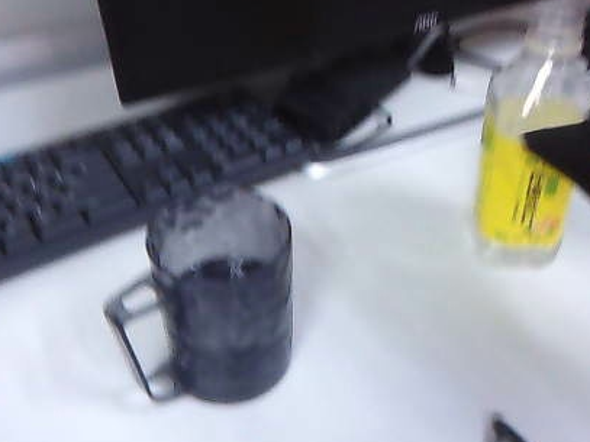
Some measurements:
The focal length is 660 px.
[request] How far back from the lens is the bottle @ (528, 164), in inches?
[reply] 15.6 inches
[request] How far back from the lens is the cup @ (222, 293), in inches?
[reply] 12.6 inches
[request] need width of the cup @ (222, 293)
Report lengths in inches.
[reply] 3.5 inches
